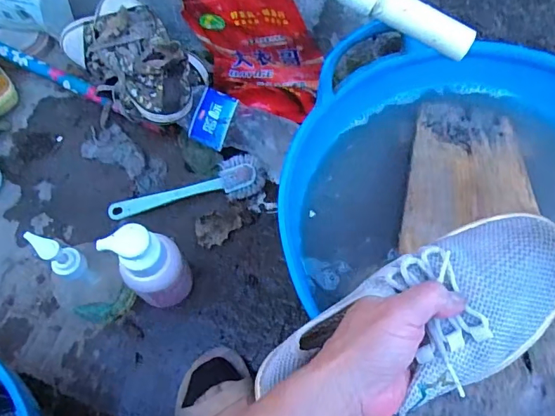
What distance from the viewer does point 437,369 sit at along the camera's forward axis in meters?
0.282

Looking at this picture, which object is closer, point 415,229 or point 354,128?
point 415,229

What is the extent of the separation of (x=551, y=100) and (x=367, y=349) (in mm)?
421

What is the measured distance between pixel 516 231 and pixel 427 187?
0.176 meters

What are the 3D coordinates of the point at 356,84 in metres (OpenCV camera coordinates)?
(0.086, -0.134, 0.502)

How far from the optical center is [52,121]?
2.361ft

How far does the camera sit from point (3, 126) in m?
0.721

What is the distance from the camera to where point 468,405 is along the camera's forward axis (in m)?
0.334

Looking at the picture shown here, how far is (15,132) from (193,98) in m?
0.311

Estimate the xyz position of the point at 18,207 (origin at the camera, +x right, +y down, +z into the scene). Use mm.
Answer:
(-367, 0, 653)

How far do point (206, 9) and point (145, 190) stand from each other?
267 millimetres

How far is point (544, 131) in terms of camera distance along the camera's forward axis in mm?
538

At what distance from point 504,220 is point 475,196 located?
0.160 meters

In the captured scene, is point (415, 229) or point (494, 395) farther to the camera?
point (415, 229)

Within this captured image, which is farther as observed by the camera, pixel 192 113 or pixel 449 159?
pixel 192 113

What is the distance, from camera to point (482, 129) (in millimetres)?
526

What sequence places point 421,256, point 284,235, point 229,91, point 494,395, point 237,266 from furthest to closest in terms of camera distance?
point 229,91 > point 237,266 > point 284,235 > point 494,395 > point 421,256

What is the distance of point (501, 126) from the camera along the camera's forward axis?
1.735ft

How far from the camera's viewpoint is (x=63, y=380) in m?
0.550

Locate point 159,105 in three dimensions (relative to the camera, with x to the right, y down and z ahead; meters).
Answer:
(-0.145, -0.126, 0.567)

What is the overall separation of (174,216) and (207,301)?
0.413 ft

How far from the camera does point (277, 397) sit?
0.837 feet

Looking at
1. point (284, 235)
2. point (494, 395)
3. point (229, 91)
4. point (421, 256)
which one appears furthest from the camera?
point (229, 91)
